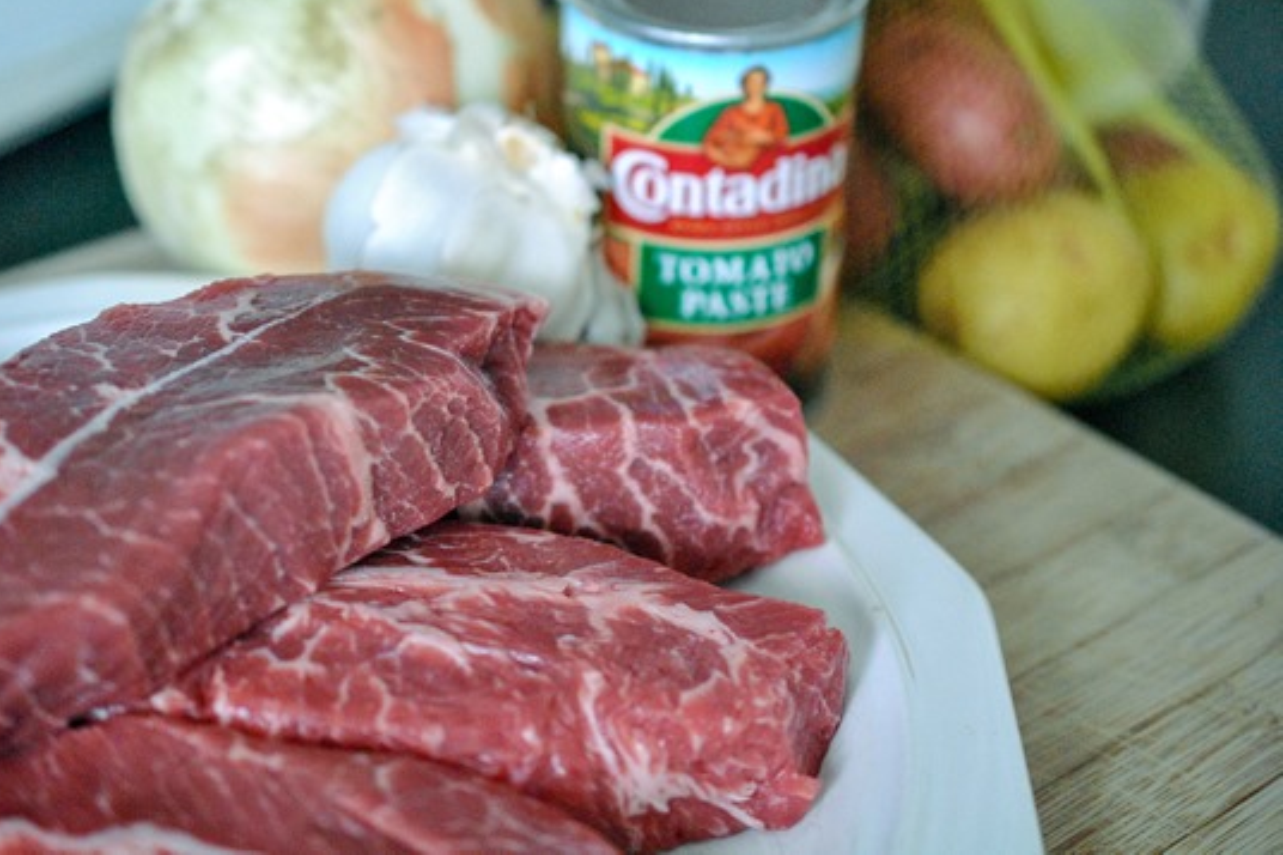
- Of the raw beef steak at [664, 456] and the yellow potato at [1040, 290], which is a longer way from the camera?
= yellow potato
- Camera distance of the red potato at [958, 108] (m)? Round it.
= 0.46
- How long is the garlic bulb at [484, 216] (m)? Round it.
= 0.05
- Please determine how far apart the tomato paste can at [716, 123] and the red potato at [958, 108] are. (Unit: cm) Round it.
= 8
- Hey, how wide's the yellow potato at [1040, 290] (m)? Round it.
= 0.04
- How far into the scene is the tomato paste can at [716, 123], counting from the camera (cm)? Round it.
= 40
